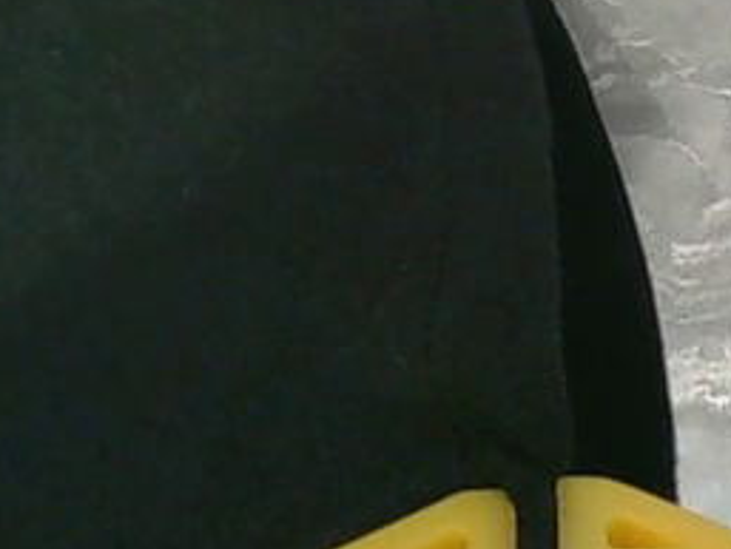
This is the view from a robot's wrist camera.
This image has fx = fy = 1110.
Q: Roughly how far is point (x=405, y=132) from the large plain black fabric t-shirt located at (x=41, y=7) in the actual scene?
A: Approx. 82 mm
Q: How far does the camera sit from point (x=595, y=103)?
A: Approx. 194 mm
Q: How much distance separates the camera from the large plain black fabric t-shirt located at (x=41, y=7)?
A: Approx. 231 mm
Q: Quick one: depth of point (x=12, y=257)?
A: Approx. 242 mm
